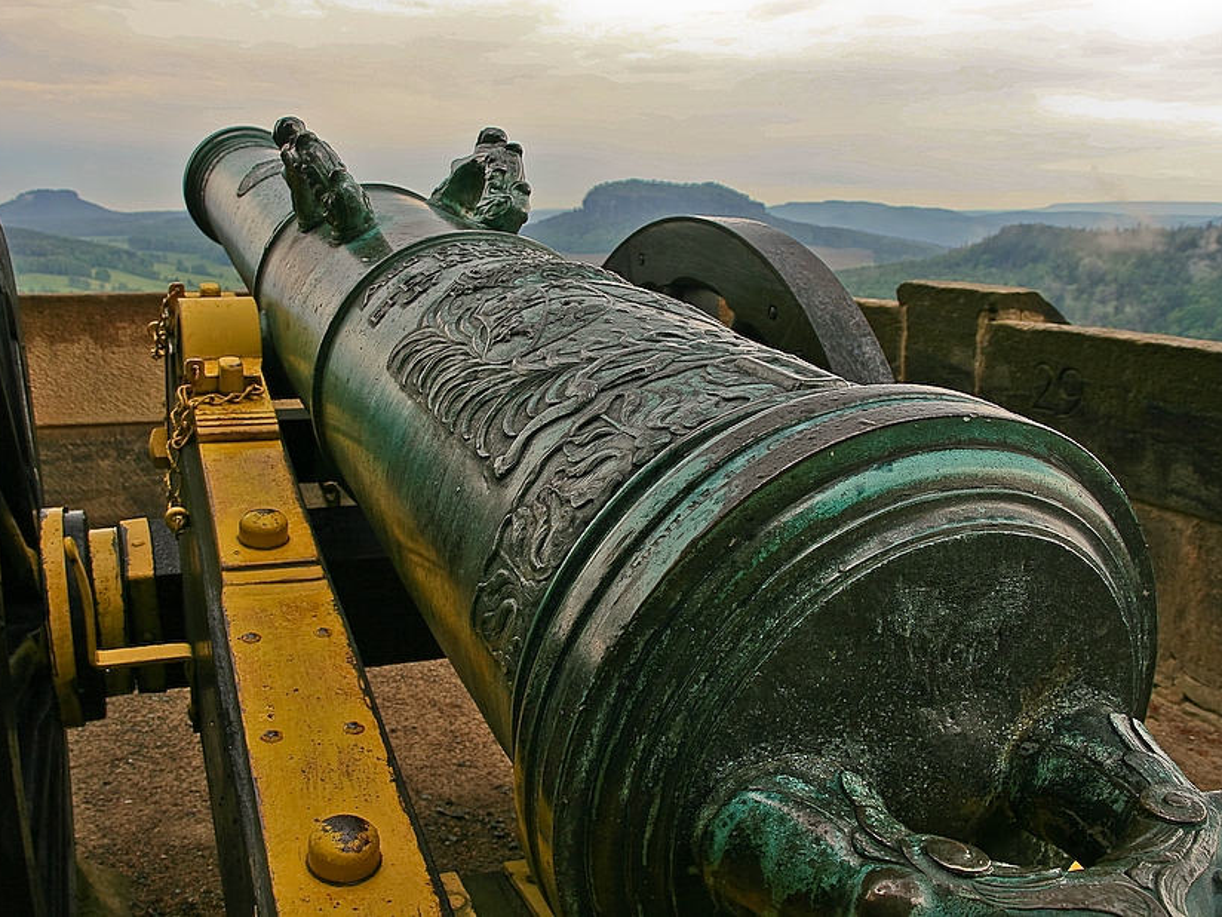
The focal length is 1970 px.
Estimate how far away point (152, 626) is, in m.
3.693
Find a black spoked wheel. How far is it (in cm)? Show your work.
Location: (755, 288)
Endpoints: (633, 232), (889, 365)
Apparent span = sqrt((889 - 633)^2 + (365 - 232)^2) = 288 px
Real span ≈ 61.3 cm
Distance = focal length * real span / apparent span = 1970 * 61.3 / 288 = 419.3 cm
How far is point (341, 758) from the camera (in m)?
3.017
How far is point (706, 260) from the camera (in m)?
4.383
